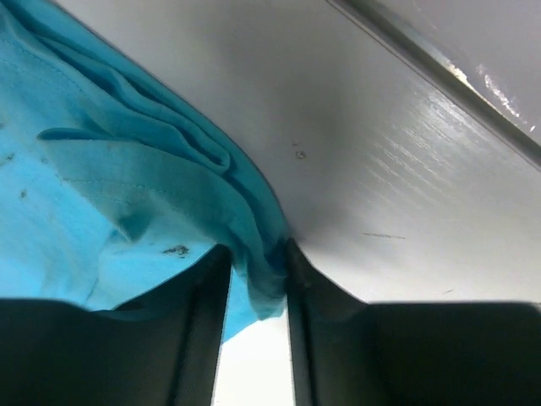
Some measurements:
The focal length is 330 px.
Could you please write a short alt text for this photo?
A dark two-fingered gripper pinches a piece of blue fabric above a pale, scuffed surface.
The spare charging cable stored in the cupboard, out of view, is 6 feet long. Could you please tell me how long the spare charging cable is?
The spare charging cable is 6 feet long.
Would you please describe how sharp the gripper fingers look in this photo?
Somewhat blurry and out of focus.
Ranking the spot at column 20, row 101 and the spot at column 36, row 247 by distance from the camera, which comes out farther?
The spot at column 36, row 247
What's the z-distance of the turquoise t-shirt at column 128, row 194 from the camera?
About 12.6 cm
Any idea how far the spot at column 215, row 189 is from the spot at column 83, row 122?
About 5.5 cm
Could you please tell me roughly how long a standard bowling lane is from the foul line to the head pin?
A standard bowling lane is 60 feet, or about 18.3 metres, from the foul line to the head pin.
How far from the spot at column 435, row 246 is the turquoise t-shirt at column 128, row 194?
About 12.2 cm
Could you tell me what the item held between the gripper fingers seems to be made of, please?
Soft woven or knitted fabric.
